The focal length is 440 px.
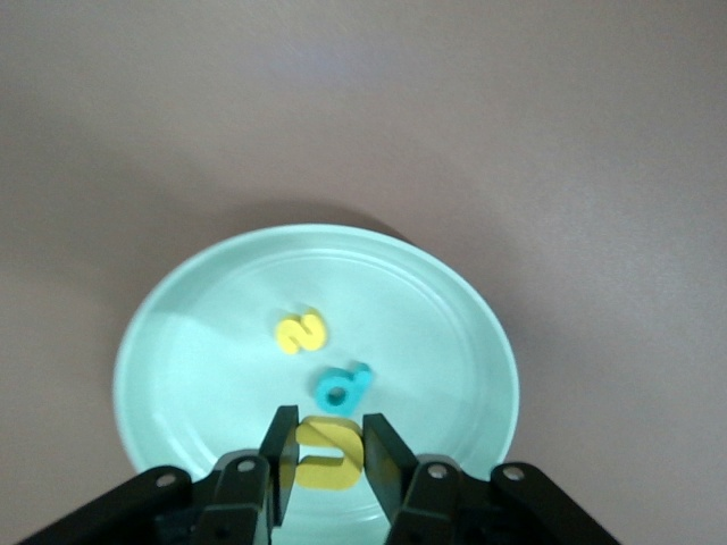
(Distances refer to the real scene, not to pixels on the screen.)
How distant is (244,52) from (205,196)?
6.7cm

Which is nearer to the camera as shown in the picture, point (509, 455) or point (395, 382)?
point (395, 382)

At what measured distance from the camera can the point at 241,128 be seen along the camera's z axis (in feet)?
0.656

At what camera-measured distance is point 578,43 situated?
19.2 centimetres

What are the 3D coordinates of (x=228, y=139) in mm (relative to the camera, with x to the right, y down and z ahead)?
(-63, -62, 201)

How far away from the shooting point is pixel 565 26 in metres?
0.190

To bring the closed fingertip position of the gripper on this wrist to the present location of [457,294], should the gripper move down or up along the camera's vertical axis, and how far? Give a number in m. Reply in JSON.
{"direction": "up", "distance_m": 0.050}

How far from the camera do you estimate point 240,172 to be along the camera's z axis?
0.206 meters

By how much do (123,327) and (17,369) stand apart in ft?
0.217

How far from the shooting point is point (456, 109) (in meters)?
0.200

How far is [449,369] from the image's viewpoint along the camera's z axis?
9.18 inches

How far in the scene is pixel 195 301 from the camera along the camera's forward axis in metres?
0.212

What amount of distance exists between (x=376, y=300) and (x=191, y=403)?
11.6 cm

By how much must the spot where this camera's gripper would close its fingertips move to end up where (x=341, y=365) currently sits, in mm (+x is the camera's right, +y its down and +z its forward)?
(-2, -12, 69)

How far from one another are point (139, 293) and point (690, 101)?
11.08 inches

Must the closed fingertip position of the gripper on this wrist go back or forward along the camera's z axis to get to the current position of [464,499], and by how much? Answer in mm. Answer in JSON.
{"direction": "back", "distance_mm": 59}

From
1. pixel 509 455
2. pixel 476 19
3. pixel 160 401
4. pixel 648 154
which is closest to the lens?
pixel 476 19

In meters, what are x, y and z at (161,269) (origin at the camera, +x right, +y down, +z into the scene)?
(-0.103, -0.002, 0.220)

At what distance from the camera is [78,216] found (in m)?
0.211

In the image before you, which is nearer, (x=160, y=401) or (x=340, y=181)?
(x=340, y=181)

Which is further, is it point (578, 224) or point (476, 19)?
point (578, 224)

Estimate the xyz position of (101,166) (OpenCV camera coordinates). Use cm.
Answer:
(-12.4, -5.0, 20.4)

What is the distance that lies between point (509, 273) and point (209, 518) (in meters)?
0.179

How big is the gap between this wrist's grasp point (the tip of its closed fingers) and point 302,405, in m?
0.081

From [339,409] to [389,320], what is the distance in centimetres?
5.6

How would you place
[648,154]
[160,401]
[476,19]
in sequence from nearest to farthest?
[476,19]
[648,154]
[160,401]

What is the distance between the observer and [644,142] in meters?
0.206
